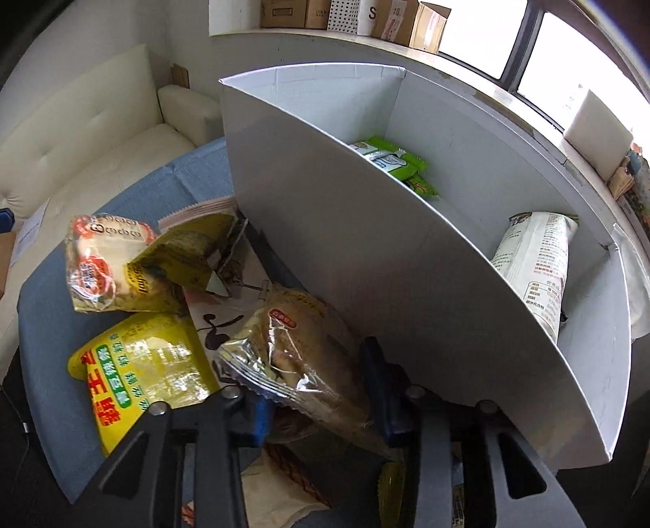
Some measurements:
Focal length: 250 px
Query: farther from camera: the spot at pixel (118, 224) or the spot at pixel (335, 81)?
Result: spot at pixel (335, 81)
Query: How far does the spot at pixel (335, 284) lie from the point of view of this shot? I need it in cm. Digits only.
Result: 13.1
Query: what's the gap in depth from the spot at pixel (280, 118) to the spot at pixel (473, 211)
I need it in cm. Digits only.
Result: 13.6
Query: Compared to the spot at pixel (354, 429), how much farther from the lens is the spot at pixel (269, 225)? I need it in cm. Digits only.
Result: 8.4
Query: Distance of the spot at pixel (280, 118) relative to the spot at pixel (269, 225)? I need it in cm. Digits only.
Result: 8.4
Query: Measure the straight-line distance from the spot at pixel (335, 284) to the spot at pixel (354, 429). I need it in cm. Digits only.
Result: 7.3
